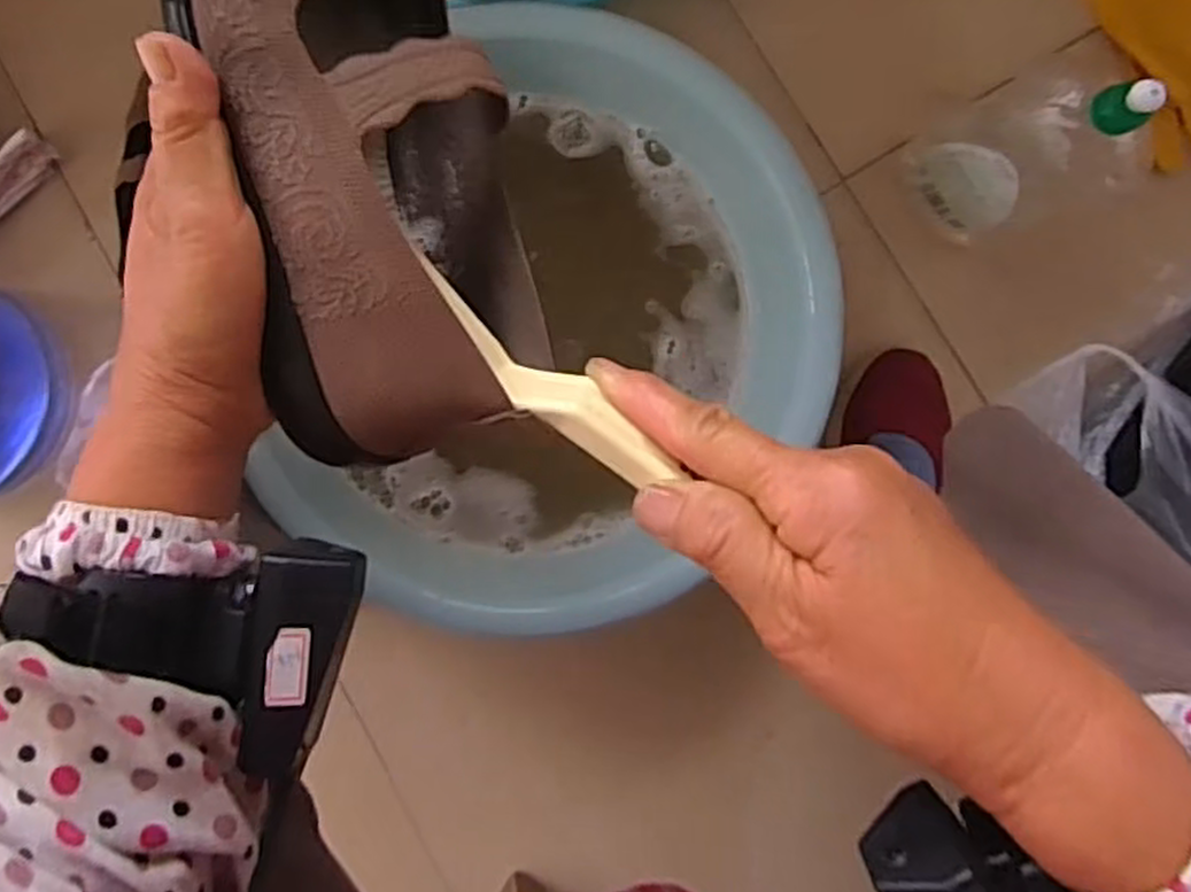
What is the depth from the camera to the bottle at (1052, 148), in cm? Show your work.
Edge pixels: (914, 193), (1168, 94)
Real span across the line of sight: about 20.2 cm
Span in pixels = sqrt((1168 - 914)^2 + (193 - 94)^2) = 273 px
Focal length: about 860 px
Distance from the camera = focal length * real span / span in pixels = 860 * 20.2 / 273 = 63.6 cm
